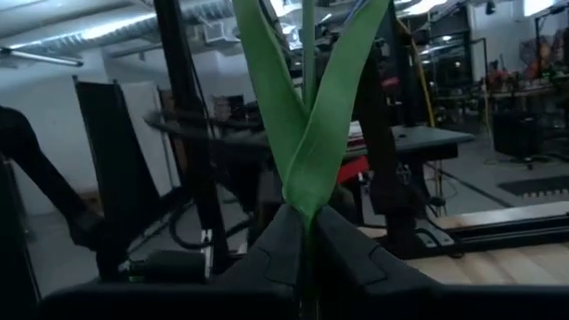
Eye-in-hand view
Q: how far away is point x=68, y=34 from the camera in this shot
Give it in m. Round it. Leave out the unit.
A: 4.2
Q: point x=565, y=12 further from lens than point x=50, y=267
A: yes
Q: How far is point x=202, y=31 from where the picture was taken, in m? Round it. Leave out the unit.
A: 5.0
Q: Under 9 m from the camera, point x=222, y=67?
A: yes
Q: How far is point x=388, y=189 from where the picture was taken, in m? Round it. Leave out the unit.
A: 0.6
Q: For the log: distance between point x=202, y=31 and point x=388, y=189, in m? Round it. Leave out the unit.
A: 5.1
Q: Find the distance between point x=128, y=207 and the camera. Give it in m. Round it. Leave out the unit.
A: 3.1
